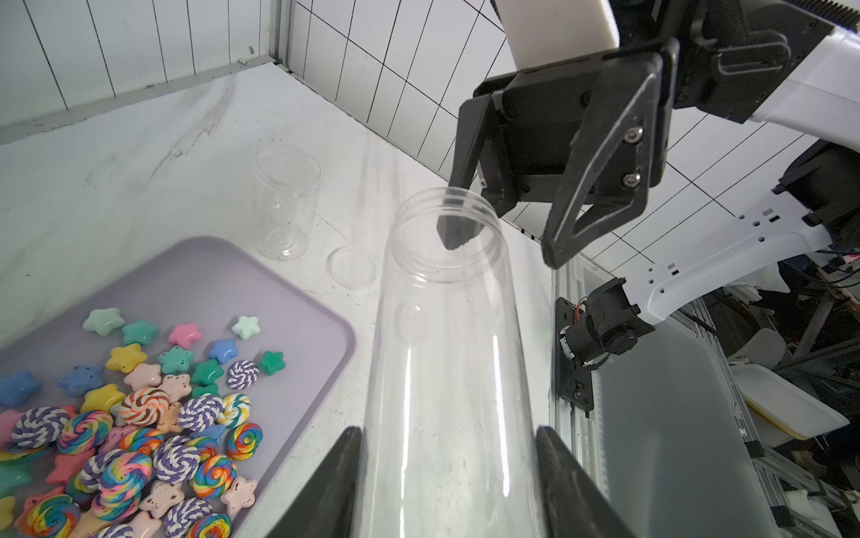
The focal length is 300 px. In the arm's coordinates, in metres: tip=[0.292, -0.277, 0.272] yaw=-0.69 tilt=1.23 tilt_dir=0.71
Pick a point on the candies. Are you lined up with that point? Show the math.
Candies: pixel (153, 418)
Going straight down, the gripper lands at: (320, 515)
Error right in the picture ≈ -0.142 m
Error up in the picture ≈ 0.049 m
Picture right, in the arm's axes = (cos(yaw), sin(yaw)) = (cos(-0.69), sin(-0.69)) = (0.771, -0.637)
Picture up, in the arm's axes = (-sin(yaw), cos(yaw)) = (0.637, 0.771)
Move = error right · picture right + error up · picture up = -0.142 · (0.771, -0.637) + 0.049 · (0.637, 0.771) = (-0.078, 0.128) m
Goal = tip + move = (0.292, -0.277) + (-0.078, 0.128) = (0.214, -0.149) m
Length of the move = √((-0.078)² + 0.128²) = 0.150 m
Lined up (within 0.02 m)? 0.150 ≥ 0.02, so no
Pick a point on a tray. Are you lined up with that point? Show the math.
Tray: pixel (303, 303)
Going straight down, the gripper lands at: (320, 515)
Error right in the picture ≈ -0.070 m
Error up in the picture ≈ 0.186 m
Picture right, in the arm's axes = (cos(yaw), sin(yaw)) = (cos(-0.69), sin(-0.69)) = (0.771, -0.637)
Picture up, in the arm's axes = (-sin(yaw), cos(yaw)) = (0.637, 0.771)
Move = error right · picture right + error up · picture up = -0.070 · (0.771, -0.637) + 0.186 · (0.637, 0.771) = (0.065, 0.188) m
Goal = tip + move = (0.292, -0.277) + (0.065, 0.188) = (0.357, -0.089) m
Length of the move = √(0.065² + 0.188²) = 0.199 m
Lined up (within 0.02 m)? 0.199 ≥ 0.02, so no
